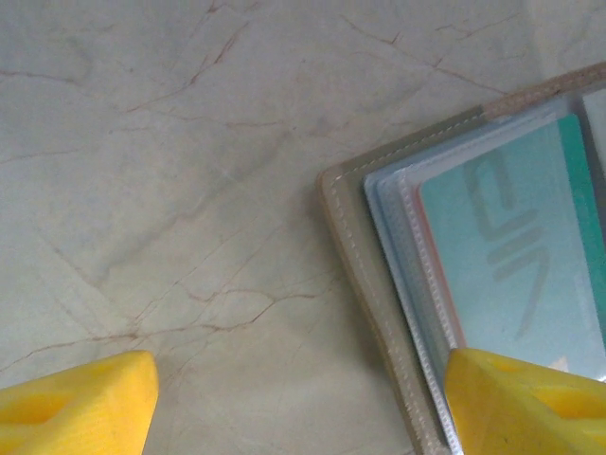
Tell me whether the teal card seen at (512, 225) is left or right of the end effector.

Going by the photo, right.

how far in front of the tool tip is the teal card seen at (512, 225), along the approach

0.024 m along the approach axis.

